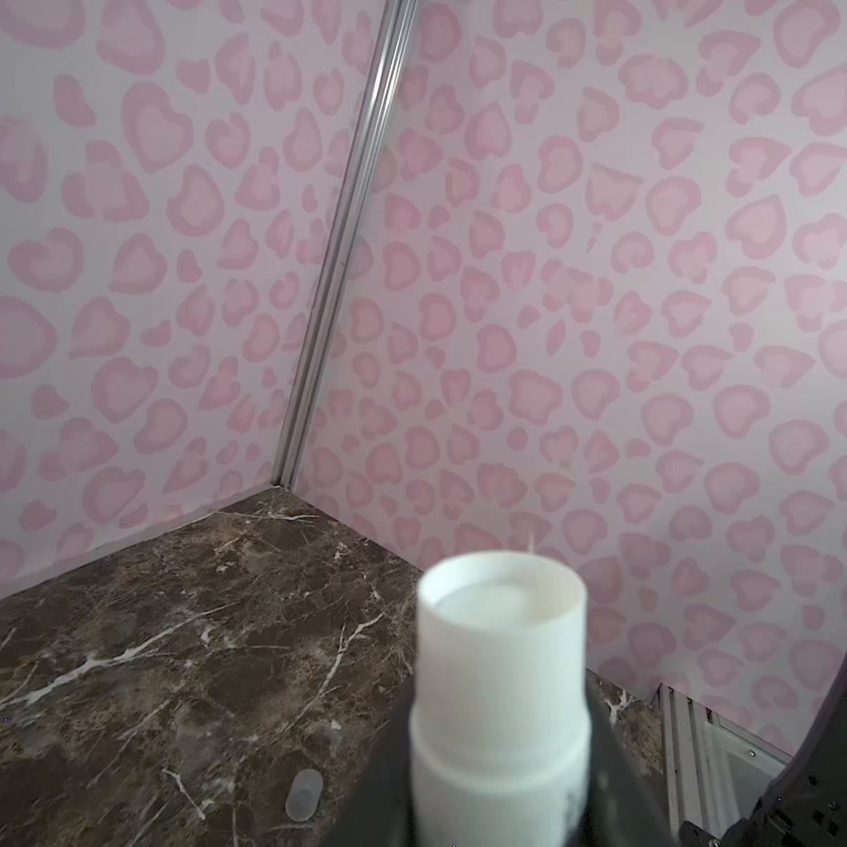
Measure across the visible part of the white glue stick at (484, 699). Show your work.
Actual size ≈ 2.3 cm
Edges: (414, 699), (584, 699)
Size in the image = 584 - 414 = 170 px
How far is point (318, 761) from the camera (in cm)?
44.7
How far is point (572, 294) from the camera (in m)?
0.706
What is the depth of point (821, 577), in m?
0.664
